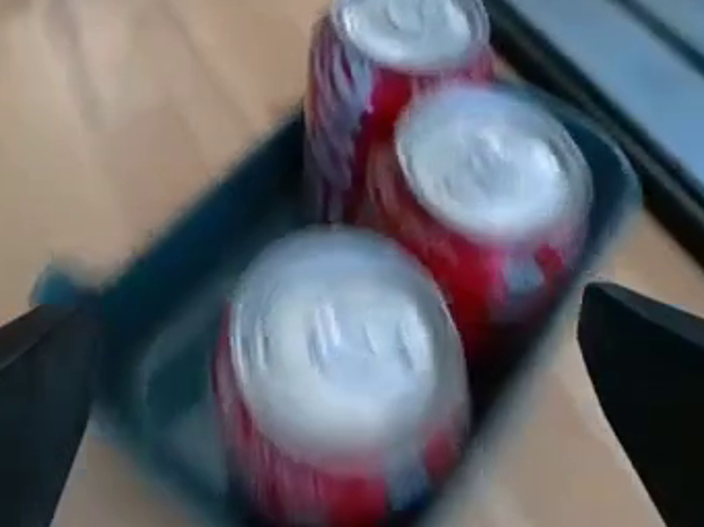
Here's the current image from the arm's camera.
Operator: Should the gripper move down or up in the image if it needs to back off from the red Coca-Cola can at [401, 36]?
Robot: down
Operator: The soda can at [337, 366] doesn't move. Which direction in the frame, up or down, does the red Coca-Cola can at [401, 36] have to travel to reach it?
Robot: down
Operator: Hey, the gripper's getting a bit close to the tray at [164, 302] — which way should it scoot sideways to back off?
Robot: right
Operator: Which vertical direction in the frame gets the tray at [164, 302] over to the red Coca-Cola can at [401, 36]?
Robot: up
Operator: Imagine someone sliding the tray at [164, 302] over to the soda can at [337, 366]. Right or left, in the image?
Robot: right
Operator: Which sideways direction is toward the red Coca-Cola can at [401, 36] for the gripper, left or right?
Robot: right
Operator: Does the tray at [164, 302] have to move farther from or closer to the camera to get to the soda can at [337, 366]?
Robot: closer
